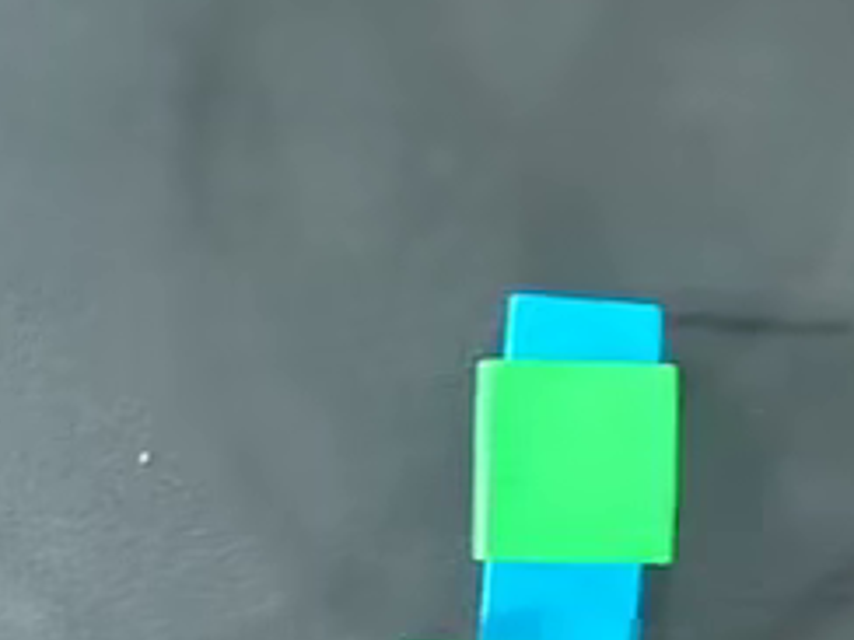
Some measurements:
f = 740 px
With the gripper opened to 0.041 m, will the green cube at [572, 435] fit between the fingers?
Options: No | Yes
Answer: Yes
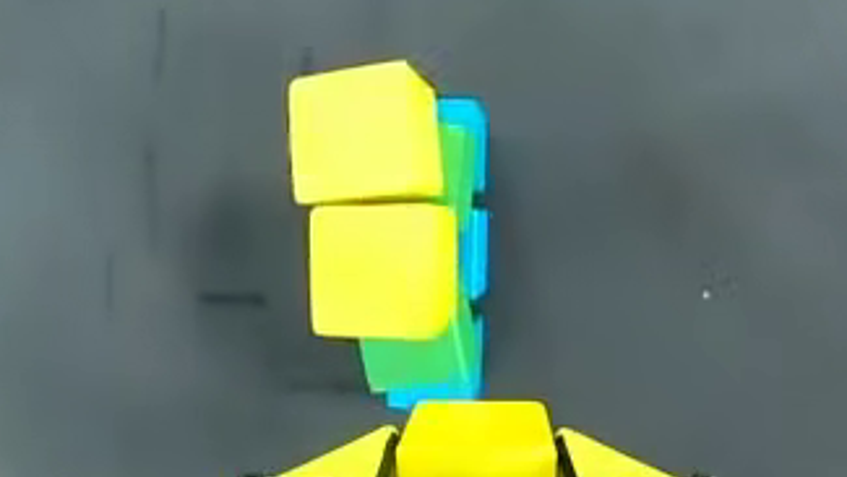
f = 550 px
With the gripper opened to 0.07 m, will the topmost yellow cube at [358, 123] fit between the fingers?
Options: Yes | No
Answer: Yes
